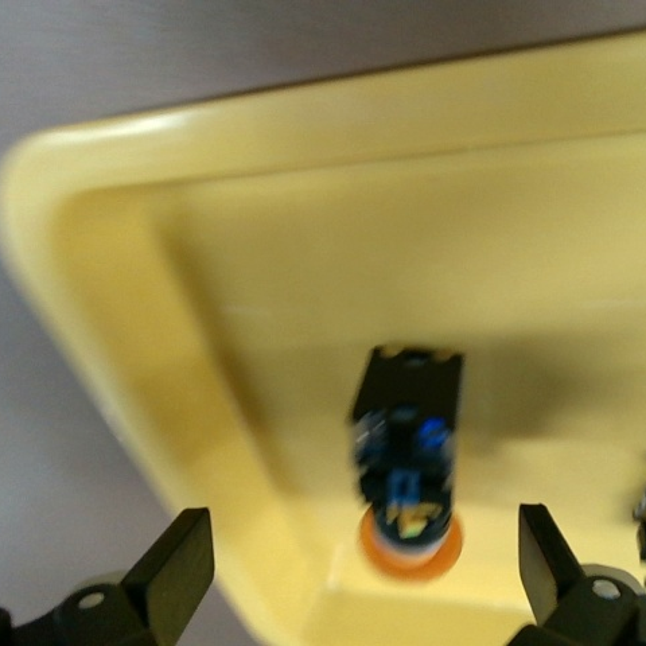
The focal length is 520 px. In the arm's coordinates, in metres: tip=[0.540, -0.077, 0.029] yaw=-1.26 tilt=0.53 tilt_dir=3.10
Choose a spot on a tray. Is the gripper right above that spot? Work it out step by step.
Tray: at (237, 242)
Going straight down, the gripper lands at: (365, 514)
Gap right in the picture ≈ -0.043 m
Gap up in the picture ≈ 0.076 m
Picture right, in the arm's axes = (cos(yaw), sin(yaw)) = (cos(-1.26), sin(-1.26)) = (0.306, -0.952)
Picture up, in the arm's axes = (-sin(yaw), cos(yaw)) = (0.952, 0.306)
Move = gap right * picture right + gap up * picture up = -0.043 * (0.306, -0.952) + 0.076 * (0.952, 0.306) = (0.059, 0.064) m
Target = tip + move = (0.540, -0.077) + (0.059, 0.064) = (0.599, -0.013) m
Distance to move = sqrt(0.059^2 + 0.064^2) = 0.087 m
Lined up (within 0.02 m)? 0.087 >= 0.02, so no
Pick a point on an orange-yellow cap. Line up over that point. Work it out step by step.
Orange-yellow cap: at (408, 563)
Going straight down, the gripper lands at: (365, 514)
Gap right in the picture ≈ 0.014 m
Gap up in the picture ≈ -0.022 m
Picture right, in the arm's axes = (cos(yaw), sin(yaw)) = (cos(-1.26), sin(-1.26)) = (0.306, -0.952)
Picture up, in the arm's axes = (-sin(yaw), cos(yaw)) = (0.952, 0.306)
Move = gap right * picture right + gap up * picture up = 0.014 * (0.306, -0.952) + (-0.022) * (0.952, 0.306) = (-0.017, -0.020) m
Target = tip + move = (0.540, -0.077) + (-0.017, -0.020) = (0.523, -0.097) m
Distance to move = sqrt((-0.017)^2 + (-0.020)^2) = 0.026 m
Lined up before the move (within 0.02 m)? 0.026 >= 0.02, so no
